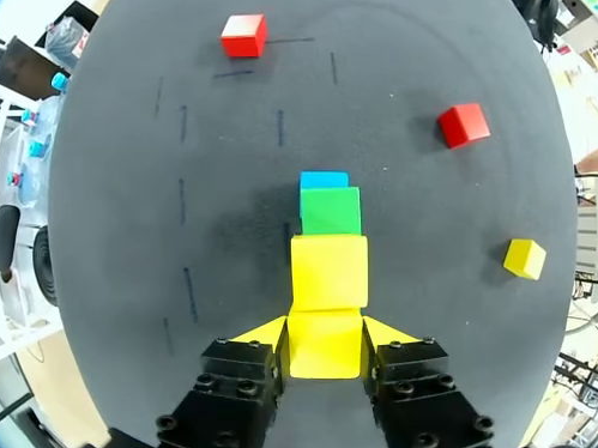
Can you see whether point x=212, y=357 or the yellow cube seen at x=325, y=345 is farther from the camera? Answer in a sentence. My answer is the yellow cube seen at x=325, y=345.
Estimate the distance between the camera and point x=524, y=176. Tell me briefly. 183mm.
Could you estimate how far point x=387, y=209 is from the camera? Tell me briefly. Depth: 187mm.
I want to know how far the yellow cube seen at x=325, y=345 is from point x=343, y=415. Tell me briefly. 162mm or so.
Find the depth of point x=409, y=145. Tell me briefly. Around 186mm.
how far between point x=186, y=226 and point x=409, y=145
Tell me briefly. Looks like 193mm.
